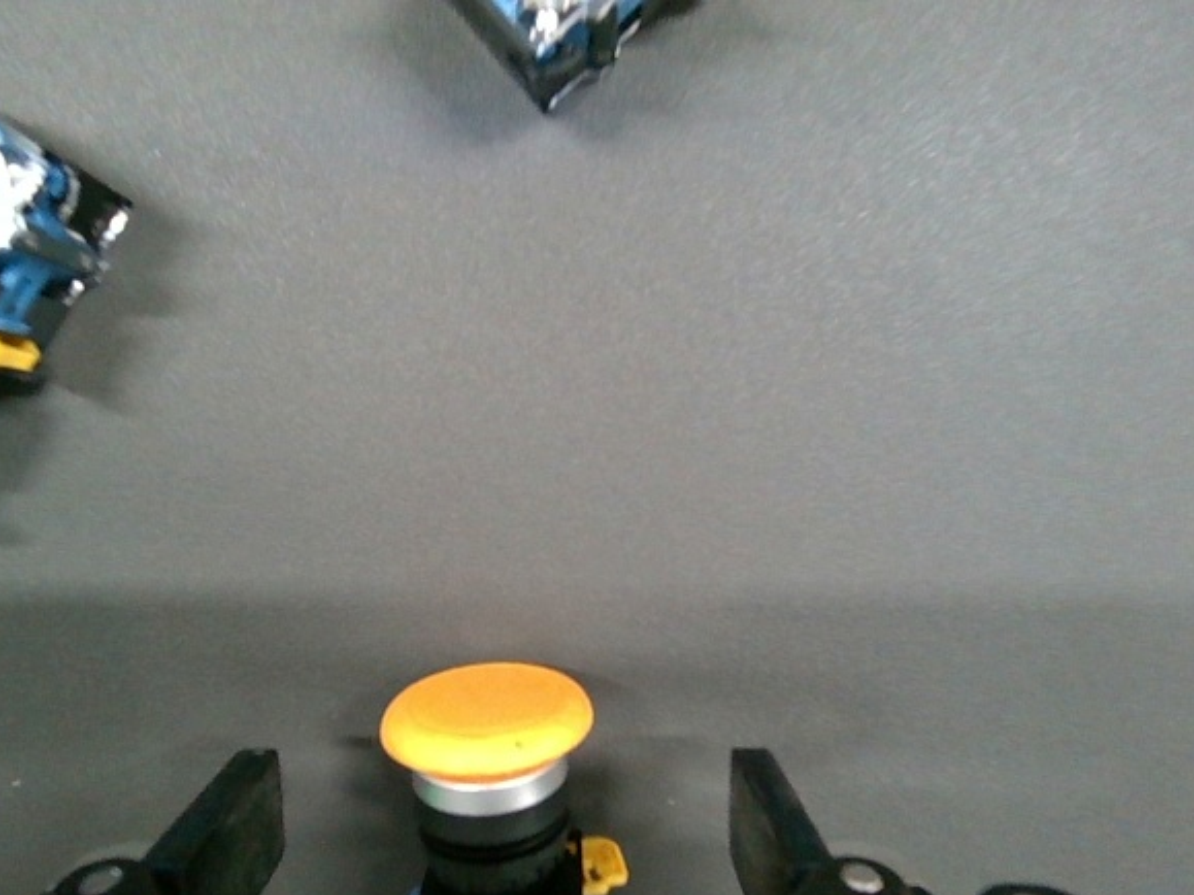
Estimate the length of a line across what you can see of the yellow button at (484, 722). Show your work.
Actual size ≈ 3.8 cm
Edge pixels: (383, 737), (591, 707)
Size in pixels = sqrt((591 - 383)^2 + (737 - 707)^2) = 210 px
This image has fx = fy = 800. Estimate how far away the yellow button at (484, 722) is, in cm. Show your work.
Depth = focal length * actual size / size in pixels = 800 * 3.8 / 210 = 14.5 cm
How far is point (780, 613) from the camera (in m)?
0.16
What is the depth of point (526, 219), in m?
0.16
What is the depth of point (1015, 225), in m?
0.15
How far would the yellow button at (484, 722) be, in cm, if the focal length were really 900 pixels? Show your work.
Depth = focal length * actual size / size in pixels = 900 * 3.8 / 210 = 16.3 cm
